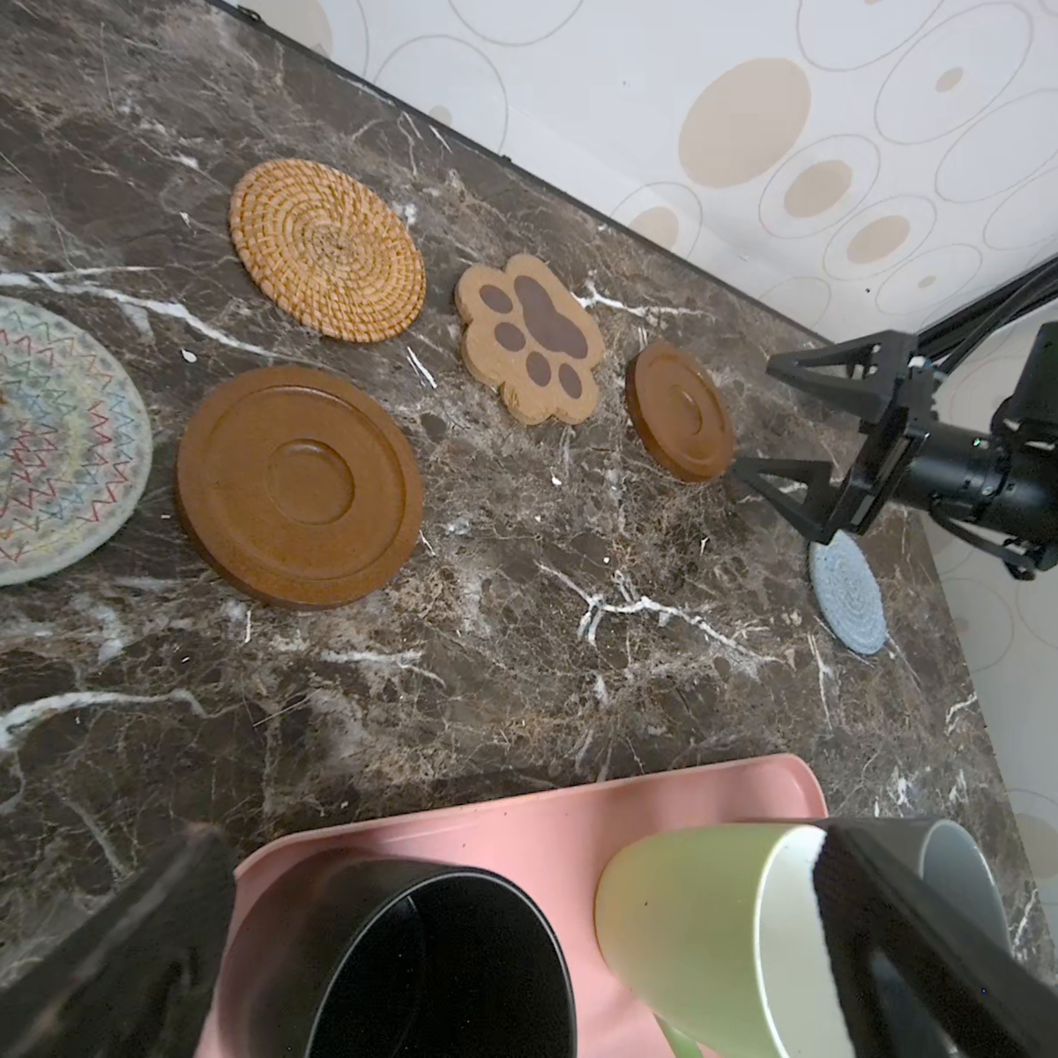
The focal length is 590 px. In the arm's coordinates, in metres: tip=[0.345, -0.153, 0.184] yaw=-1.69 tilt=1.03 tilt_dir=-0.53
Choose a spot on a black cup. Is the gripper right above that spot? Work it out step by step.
Black cup: pixel (394, 957)
Where the gripper would land: (274, 848)
Error right in the picture: about 0.054 m
Error up in the picture: about -0.038 m
Picture right, in the arm's axes = (cos(yaw), sin(yaw)) = (cos(-1.69), sin(-1.69)) = (-0.119, -0.993)
Picture up, in the arm's axes = (-sin(yaw), cos(yaw)) = (0.993, -0.119)
Move = error right * picture right + error up * picture up = 0.054 * (-0.119, -0.993) + (-0.038) * (0.993, -0.119) = (-0.044, -0.049) m
Target = tip + move = (0.345, -0.153) + (-0.044, -0.049) = (0.301, -0.202) m
Distance to move = sqrt((-0.044)^2 + (-0.049)^2) = 0.066 m
Lined up (within 0.02 m)? 0.066 >= 0.02, so no
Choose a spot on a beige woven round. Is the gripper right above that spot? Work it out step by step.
Beige woven round: pixel (330, 255)
Where the gripper would land: (274, 848)
Error right in the picture: about -0.014 m, after correcting for the viewing angle (in raw pixels, the point is right of the landing spot)
Error up in the picture: about 0.270 m
Picture right, in the arm's axes = (cos(yaw), sin(yaw)) = (cos(-1.69), sin(-1.69)) = (-0.119, -0.993)
Picture up, in the arm's axes = (-sin(yaw), cos(yaw)) = (0.993, -0.119)
Move = error right * picture right + error up * picture up = -0.014 * (-0.119, -0.993) + 0.270 * (0.993, -0.119) = (0.270, -0.018) m
Target = tip + move = (0.345, -0.153) + (0.270, -0.018) = (0.615, -0.171) m
Distance to move = sqrt(0.270^2 + (-0.018)^2) = 0.271 m
Lined up (within 0.02 m)? 0.271 >= 0.02, so no
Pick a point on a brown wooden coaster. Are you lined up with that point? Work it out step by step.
Brown wooden coaster: pixel (300, 479)
Where the gripper would land: (274, 848)
Error right in the picture: about -0.011 m, after correcting for the viewing angle (in raw pixels, the point is right of the landing spot)
Error up in the picture: about 0.142 m
Picture right, in the arm's axes = (cos(yaw), sin(yaw)) = (cos(-1.69), sin(-1.69)) = (-0.119, -0.993)
Picture up, in the arm's axes = (-sin(yaw), cos(yaw)) = (0.993, -0.119)
Move = error right * picture right + error up * picture up = -0.011 * (-0.119, -0.993) + 0.142 * (0.993, -0.119) = (0.142, -0.006) m
Target = tip + move = (0.345, -0.153) + (0.142, -0.006) = (0.487, -0.159) m
Distance to move = sqrt(0.142^2 + (-0.006)^2) = 0.142 m
Lined up (within 0.02 m)? 0.142 >= 0.02, so no
